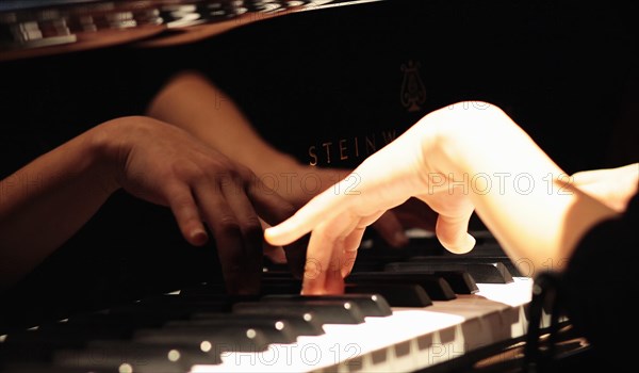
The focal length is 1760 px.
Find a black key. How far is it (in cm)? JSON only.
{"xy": [208, 338], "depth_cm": 100.6}
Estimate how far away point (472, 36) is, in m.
1.295
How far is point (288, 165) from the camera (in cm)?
118.1
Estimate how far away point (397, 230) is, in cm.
123.8
